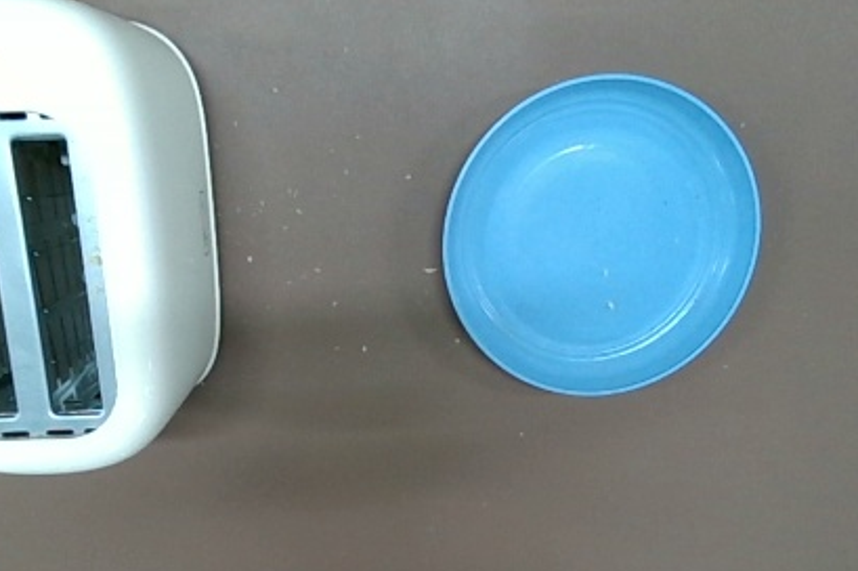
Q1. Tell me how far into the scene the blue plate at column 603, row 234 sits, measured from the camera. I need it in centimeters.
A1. 52 centimeters

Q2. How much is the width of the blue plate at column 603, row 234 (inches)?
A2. 8 inches

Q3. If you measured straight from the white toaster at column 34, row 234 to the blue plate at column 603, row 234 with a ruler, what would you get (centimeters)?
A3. 34 centimeters

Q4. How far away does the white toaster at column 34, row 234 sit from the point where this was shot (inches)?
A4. 15 inches

